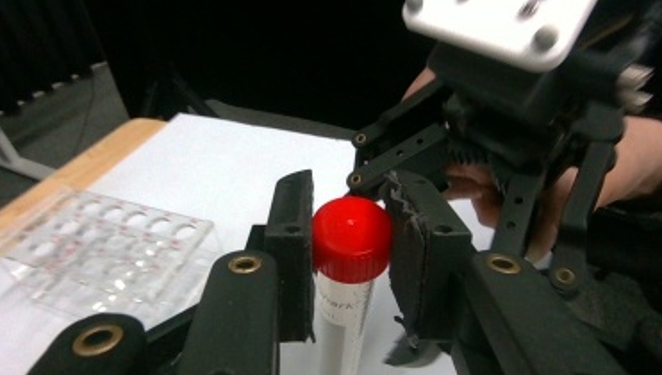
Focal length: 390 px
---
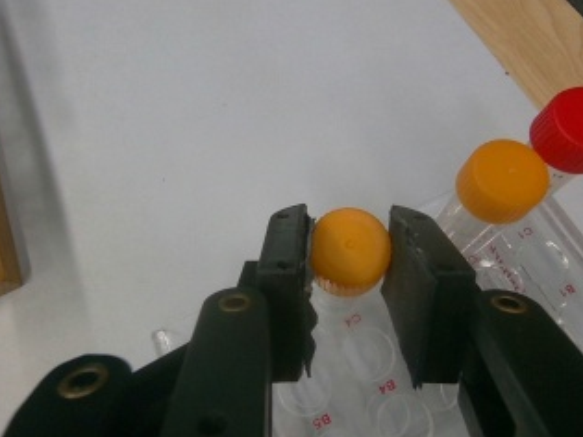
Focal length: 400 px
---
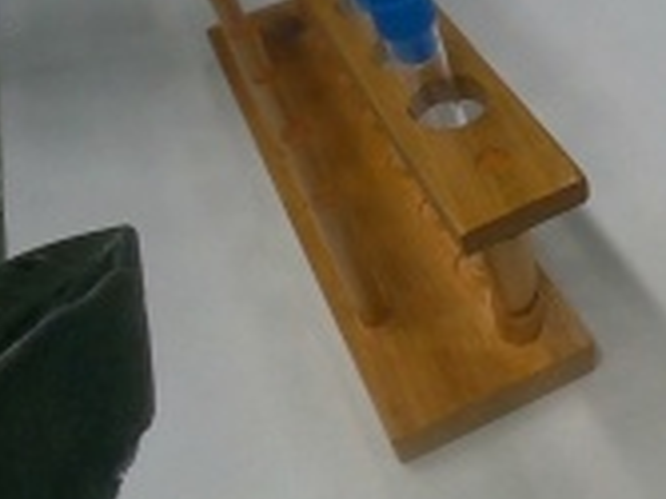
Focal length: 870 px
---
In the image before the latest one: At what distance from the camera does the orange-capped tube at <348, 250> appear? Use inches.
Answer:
Approximately 3.5 in
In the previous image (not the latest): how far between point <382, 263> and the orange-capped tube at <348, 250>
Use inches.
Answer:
Approximately 0.3 in
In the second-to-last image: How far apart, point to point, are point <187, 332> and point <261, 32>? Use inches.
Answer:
Approximately 8.1 in
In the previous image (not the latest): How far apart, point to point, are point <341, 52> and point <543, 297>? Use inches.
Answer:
Approximately 8.0 in
